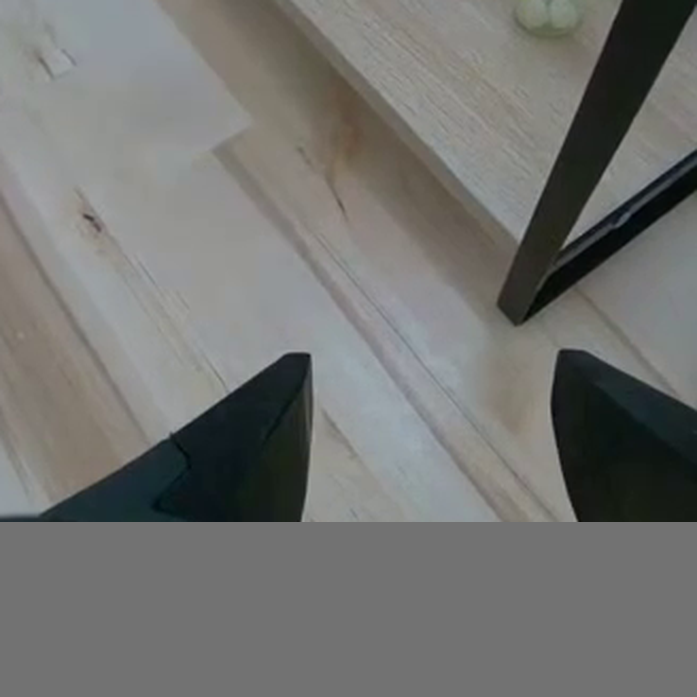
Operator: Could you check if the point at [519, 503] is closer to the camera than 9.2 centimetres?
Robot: No
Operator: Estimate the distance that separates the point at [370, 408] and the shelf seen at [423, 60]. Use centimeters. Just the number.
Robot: 11.7
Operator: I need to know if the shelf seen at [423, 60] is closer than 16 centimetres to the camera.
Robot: No
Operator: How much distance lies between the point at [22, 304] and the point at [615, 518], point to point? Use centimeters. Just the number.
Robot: 22.4
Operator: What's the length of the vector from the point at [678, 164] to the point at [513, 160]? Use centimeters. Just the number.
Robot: 5.2
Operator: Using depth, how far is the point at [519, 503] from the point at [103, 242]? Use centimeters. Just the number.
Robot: 17.2
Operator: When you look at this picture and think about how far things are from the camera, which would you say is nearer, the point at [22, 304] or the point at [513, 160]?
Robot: point at [513, 160]
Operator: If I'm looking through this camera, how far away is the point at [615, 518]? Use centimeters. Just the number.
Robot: 8.2
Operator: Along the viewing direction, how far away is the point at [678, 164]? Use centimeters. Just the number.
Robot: 21.0
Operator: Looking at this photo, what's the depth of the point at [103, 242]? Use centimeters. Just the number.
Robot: 25.7
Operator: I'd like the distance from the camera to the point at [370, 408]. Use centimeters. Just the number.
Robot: 22.8
